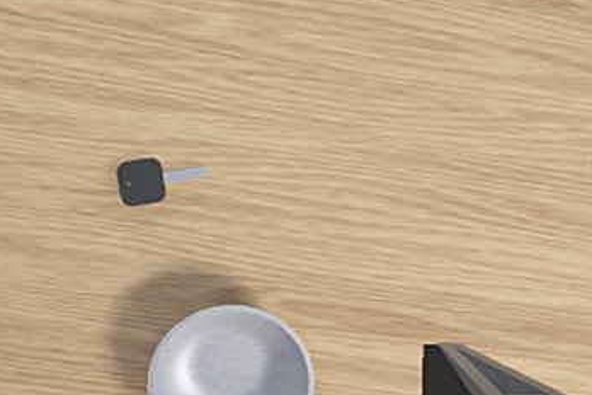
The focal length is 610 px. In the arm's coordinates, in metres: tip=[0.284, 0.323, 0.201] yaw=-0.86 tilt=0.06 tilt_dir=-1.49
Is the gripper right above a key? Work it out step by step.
Key: pixel (150, 181)
Spot straight below the gripper: (203, 130)
Offset right in the picture ≈ -0.032 m
Offset up in the picture ≈ -0.029 m
Picture right, in the arm's axes = (cos(yaw), sin(yaw)) = (cos(-0.86), sin(-0.86)) = (0.652, -0.758)
Picture up, in the arm's axes = (-sin(yaw), cos(yaw)) = (0.758, 0.652)
Move = offset right · picture right + offset up · picture up = -0.032 · (0.652, -0.758) + (-0.029) · (0.758, 0.652) = (-0.043, 0.005) m
Goal = tip + move = (0.284, 0.323) + (-0.043, 0.005) = (0.241, 0.328) m
Length of the move = √((-0.043)² + 0.005²) = 0.043 m
Lined up (within 0.02 m)? 0.043 ≥ 0.02, so no
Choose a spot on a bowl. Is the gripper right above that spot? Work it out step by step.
Bowl: pixel (230, 372)
Spot straight below the gripper: (203, 130)
Offset right in the picture ≈ 0.016 m
Offset up in the picture ≈ -0.151 m
Picture right, in the arm's axes = (cos(yaw), sin(yaw)) = (cos(-0.86), sin(-0.86)) = (0.652, -0.758)
Picture up, in the arm's axes = (-sin(yaw), cos(yaw)) = (0.758, 0.652)
Move = offset right · picture right + offset up · picture up = 0.016 · (0.652, -0.758) + (-0.151) · (0.758, 0.652) = (-0.104, -0.111) m
Goal = tip + move = (0.284, 0.323) + (-0.104, -0.111) = (0.180, 0.212) m
Length of the move = √((-0.104)² + (-0.111)²) = 0.152 m
Lined up (within 0.02 m)? 0.152 ≥ 0.02, so no
